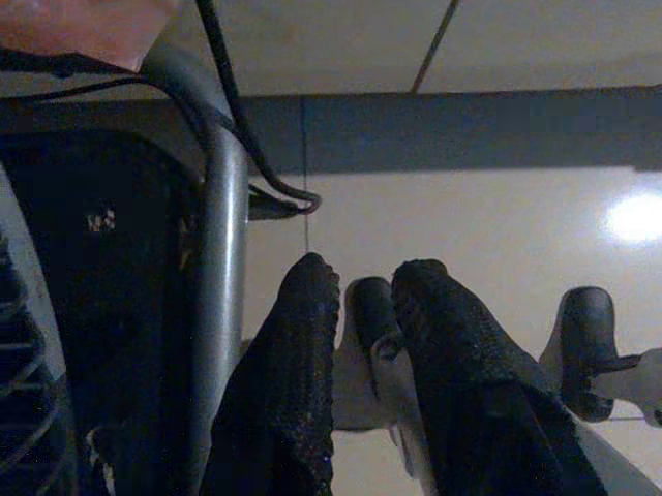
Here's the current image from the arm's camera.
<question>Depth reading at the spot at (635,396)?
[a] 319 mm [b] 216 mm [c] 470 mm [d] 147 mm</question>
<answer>c</answer>
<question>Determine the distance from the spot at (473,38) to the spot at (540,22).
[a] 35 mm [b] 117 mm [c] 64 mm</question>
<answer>c</answer>
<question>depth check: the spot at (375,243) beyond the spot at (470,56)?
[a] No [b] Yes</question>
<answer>b</answer>
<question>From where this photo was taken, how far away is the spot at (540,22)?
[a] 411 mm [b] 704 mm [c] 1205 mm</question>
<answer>a</answer>
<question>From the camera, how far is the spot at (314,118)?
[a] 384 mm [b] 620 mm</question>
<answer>b</answer>
